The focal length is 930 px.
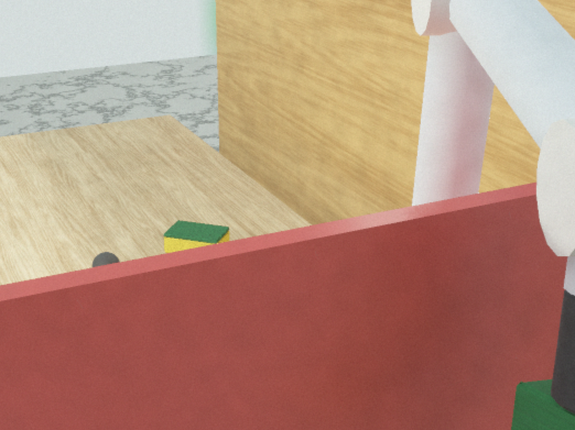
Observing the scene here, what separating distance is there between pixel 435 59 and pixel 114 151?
1.203m

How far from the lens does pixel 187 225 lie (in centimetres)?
151.1

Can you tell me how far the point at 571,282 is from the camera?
588 millimetres

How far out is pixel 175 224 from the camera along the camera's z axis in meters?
1.515

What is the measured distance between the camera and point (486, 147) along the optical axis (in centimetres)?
133.6

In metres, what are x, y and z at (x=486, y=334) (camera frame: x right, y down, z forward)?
(0.150, 0.091, 0.702)

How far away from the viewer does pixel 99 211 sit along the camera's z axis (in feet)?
5.426

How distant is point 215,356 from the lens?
598 millimetres

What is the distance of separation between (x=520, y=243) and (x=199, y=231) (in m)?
0.866

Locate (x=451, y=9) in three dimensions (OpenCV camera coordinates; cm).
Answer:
(14.2, -17.9, 80.8)

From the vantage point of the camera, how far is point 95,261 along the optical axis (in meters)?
1.388

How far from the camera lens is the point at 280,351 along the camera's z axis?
62.0 cm

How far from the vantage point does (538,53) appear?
0.672 meters

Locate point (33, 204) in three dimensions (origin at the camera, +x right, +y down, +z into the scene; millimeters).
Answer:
(-462, -20, 1686)

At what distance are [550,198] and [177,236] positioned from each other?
0.944 m
